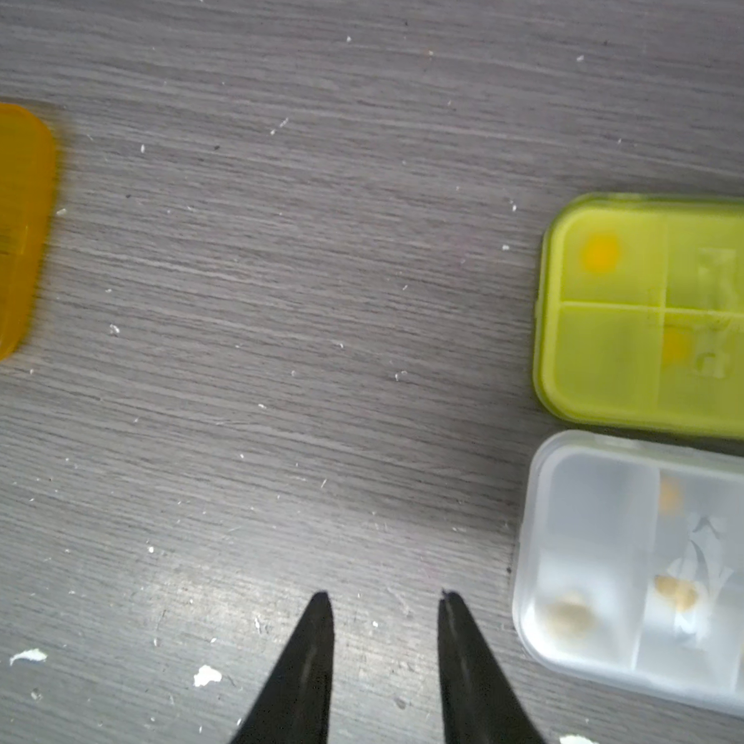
[INFO] the lid at pixel (x=692, y=568) left or right of hand: Right
[INFO] remaining TCP advance to the lid at pixel (x=692, y=568): 2.4 centimeters
